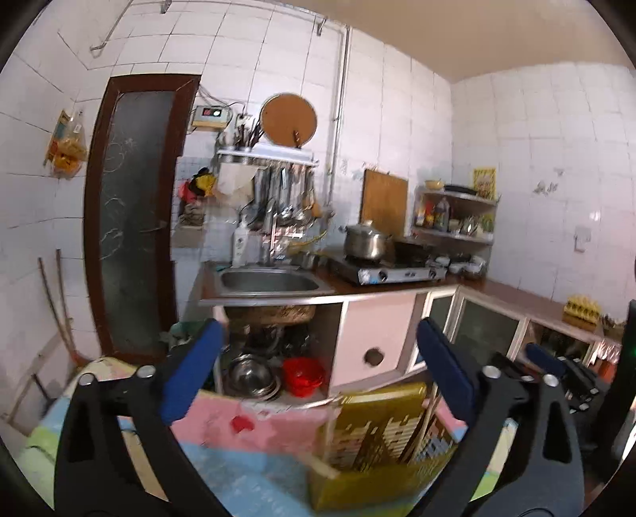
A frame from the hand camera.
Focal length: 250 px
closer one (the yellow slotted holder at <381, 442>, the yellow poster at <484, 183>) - the yellow slotted holder
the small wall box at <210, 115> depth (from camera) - 1.13 meters
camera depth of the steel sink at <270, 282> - 1.14 meters
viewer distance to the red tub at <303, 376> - 1.21 meters
